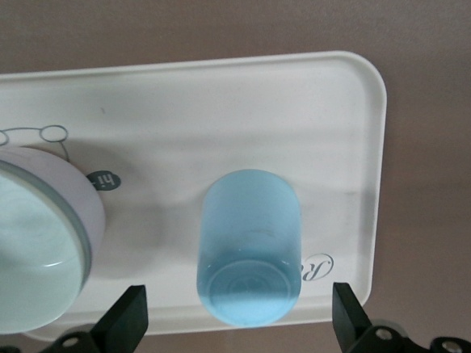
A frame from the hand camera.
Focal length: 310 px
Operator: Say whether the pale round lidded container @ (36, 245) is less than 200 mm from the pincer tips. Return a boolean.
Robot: True
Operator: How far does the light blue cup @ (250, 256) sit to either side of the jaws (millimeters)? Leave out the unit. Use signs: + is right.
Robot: 5
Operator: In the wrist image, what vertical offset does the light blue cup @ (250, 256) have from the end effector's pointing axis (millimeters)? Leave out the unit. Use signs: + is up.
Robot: 20
